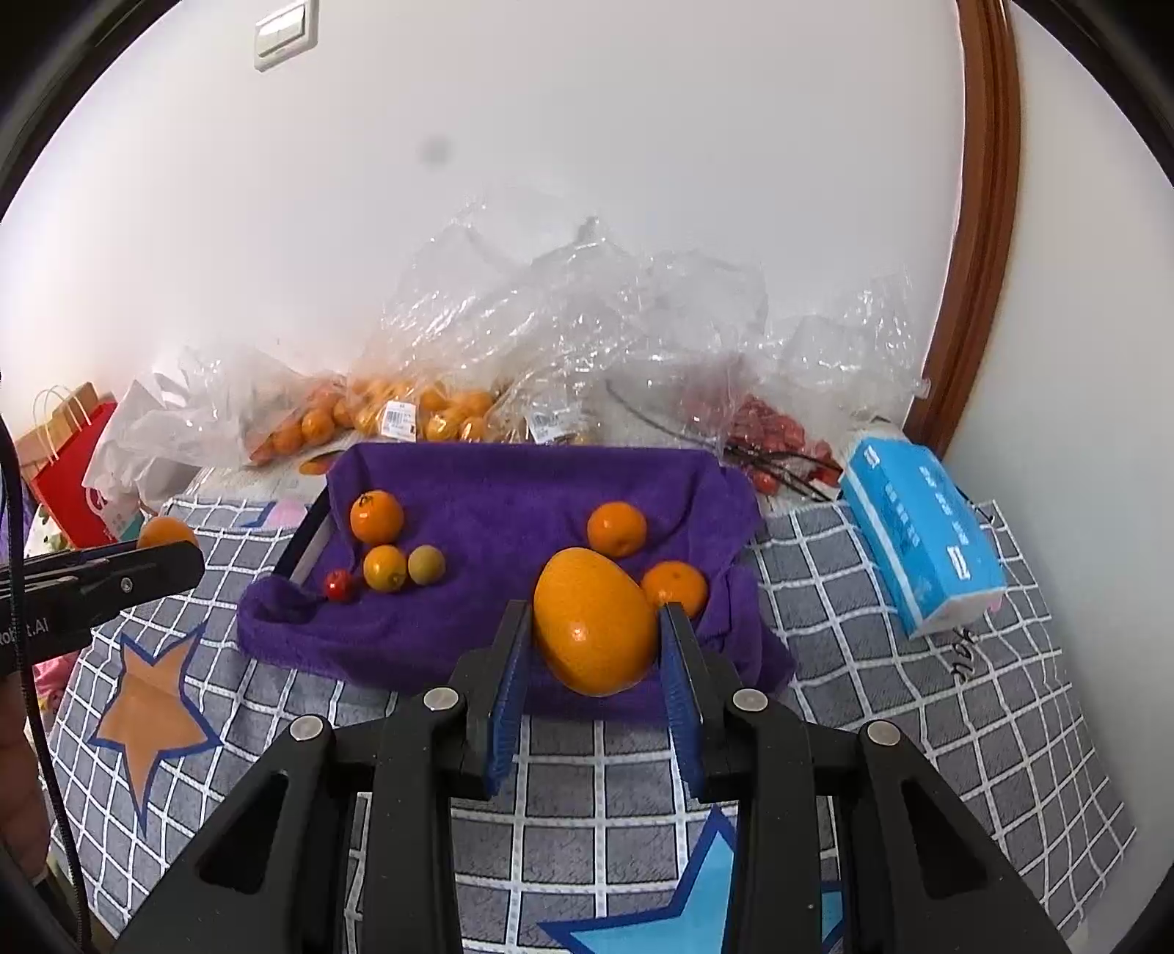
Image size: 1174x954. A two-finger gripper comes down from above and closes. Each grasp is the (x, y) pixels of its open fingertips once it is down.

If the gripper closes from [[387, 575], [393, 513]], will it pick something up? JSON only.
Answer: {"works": false, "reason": "finger_hits_object"}

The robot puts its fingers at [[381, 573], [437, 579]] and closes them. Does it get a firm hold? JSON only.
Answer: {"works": false, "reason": "too_narrow"}

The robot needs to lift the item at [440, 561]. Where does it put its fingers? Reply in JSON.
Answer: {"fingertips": [[406, 550], [409, 603]]}

